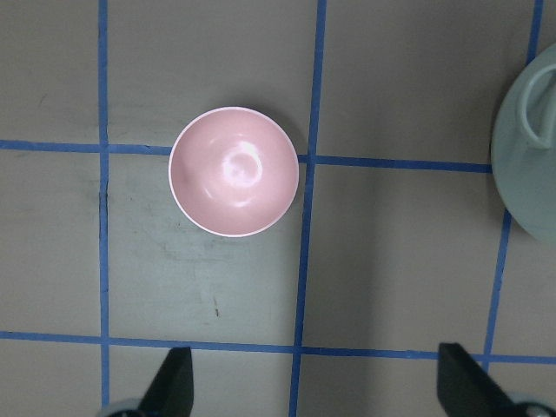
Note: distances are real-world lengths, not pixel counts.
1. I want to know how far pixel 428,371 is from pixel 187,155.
400 mm
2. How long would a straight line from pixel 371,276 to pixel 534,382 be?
259 mm
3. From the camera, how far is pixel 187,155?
436 mm
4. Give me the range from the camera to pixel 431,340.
504 mm
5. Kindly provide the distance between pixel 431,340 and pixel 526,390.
145 mm
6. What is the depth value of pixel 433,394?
516 mm
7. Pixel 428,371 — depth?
511 mm
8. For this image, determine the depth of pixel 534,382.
514 mm
